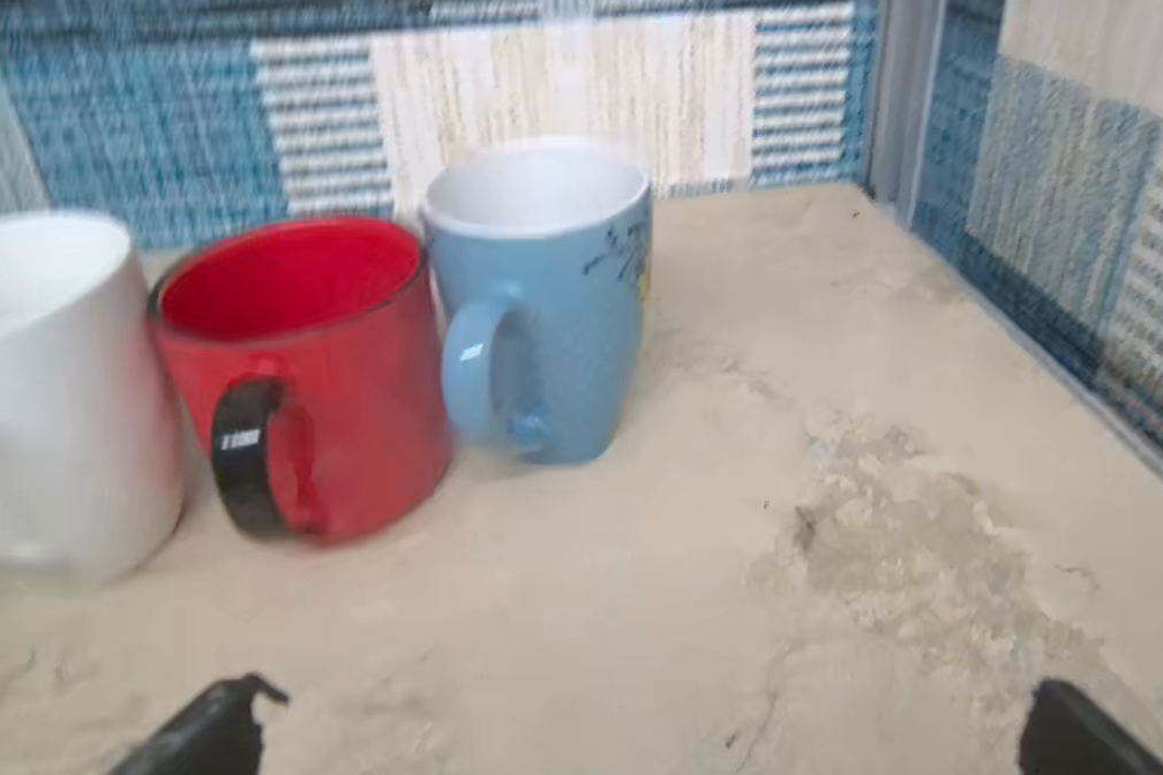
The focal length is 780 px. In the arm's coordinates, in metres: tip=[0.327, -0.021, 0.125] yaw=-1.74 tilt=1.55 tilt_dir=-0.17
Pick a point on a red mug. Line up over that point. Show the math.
Red mug: pixel (313, 366)
Going straight down, the gripper lands: below the image
Gap right in the image: about -0.097 m
Gap up in the image: about 0.139 m
Image right, in the arm's axes = (cos(yaw), sin(yaw)) = (cos(-1.74), sin(-1.74)) = (-0.168, -0.986)
Image up, in the arm's axes = (-sin(yaw), cos(yaw)) = (0.986, -0.168)
Move = gap right * image right + gap up * image up = -0.097 * (-0.168, -0.986) + 0.139 * (0.986, -0.168) = (0.153, 0.072) m
Goal = tip + move = (0.327, -0.021) + (0.153, 0.072) = (0.480, 0.051) m
Distance to move = sqrt(0.153^2 + 0.072^2) = 0.169 m
Lined up before the move (within 0.02 m)? 0.169 >= 0.02, so no
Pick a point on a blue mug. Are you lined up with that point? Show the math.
Blue mug: pixel (542, 303)
Going straight down, the gripper lands: below the image
Gap right in the image: about -0.030 m
Gap up in the image: about 0.164 m
Image right, in the arm's axes = (cos(yaw), sin(yaw)) = (cos(-1.74), sin(-1.74)) = (-0.168, -0.986)
Image up, in the arm's axes = (-sin(yaw), cos(yaw)) = (0.986, -0.168)
Move = gap right * image right + gap up * image up = -0.030 * (-0.168, -0.986) + 0.164 * (0.986, -0.168) = (0.167, 0.002) m
Goal = tip + move = (0.327, -0.021) + (0.167, 0.002) = (0.494, -0.019) m
Distance to move = sqrt(0.167^2 + 0.002^2) = 0.167 m
Lined up (within 0.02 m)? 0.167 >= 0.02, so no
